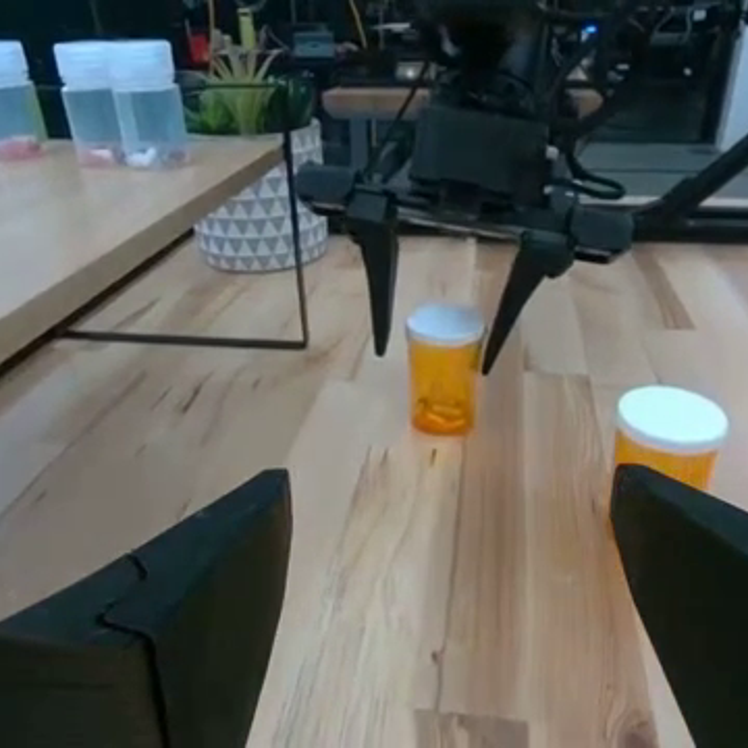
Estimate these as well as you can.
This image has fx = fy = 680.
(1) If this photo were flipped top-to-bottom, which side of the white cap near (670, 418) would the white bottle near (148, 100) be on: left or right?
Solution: Left.
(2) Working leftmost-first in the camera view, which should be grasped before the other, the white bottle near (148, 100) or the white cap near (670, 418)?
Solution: The white bottle.
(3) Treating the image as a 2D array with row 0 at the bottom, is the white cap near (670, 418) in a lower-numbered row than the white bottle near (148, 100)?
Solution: Yes.
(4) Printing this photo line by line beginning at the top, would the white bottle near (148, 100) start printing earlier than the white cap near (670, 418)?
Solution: Yes.
